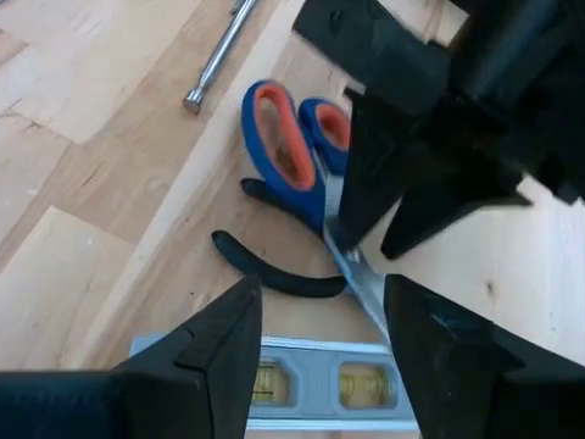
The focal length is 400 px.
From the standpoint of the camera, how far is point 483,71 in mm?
147

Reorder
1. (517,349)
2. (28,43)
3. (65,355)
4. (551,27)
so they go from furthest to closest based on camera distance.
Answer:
(28,43)
(65,355)
(551,27)
(517,349)

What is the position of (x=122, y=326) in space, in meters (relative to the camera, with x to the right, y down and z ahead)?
(-0.077, 0.048, 0.177)

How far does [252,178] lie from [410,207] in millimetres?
90

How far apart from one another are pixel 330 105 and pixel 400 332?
0.196 meters

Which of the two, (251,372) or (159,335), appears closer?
(251,372)

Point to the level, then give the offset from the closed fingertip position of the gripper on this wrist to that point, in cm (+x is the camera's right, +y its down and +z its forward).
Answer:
(310,384), offset (-0.1, 6.0, 7.8)

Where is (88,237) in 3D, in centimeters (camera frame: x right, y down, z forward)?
(-9.7, 0.8, 18.5)

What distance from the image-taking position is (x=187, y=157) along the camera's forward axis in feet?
0.713

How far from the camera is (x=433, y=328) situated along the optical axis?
0.077 m

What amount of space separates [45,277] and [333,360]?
0.139m

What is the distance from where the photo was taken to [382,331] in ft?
0.733

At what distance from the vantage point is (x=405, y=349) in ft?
0.297

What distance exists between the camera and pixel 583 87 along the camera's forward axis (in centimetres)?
13.4

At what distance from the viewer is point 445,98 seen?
0.505 ft

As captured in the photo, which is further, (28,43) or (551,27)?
(28,43)

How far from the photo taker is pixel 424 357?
0.266ft

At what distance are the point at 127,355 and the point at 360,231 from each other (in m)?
0.124

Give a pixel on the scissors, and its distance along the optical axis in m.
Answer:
(283, 137), 0.240 m
